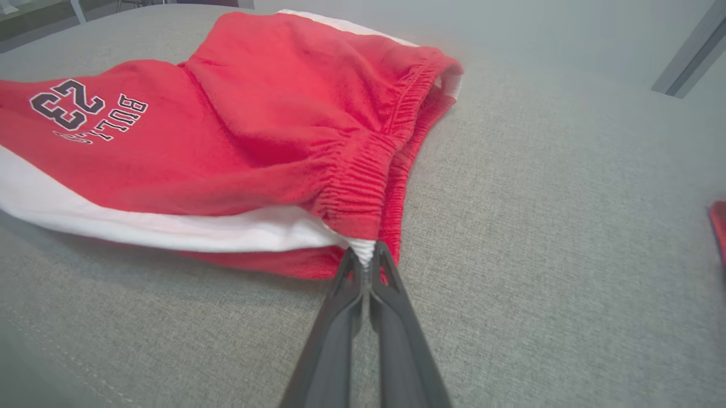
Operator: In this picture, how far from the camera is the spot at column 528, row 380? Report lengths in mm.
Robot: 115 mm
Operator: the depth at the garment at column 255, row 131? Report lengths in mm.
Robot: 165 mm
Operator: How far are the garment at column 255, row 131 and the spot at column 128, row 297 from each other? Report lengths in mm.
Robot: 113 mm
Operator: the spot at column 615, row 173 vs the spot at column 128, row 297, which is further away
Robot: The spot at column 615, row 173
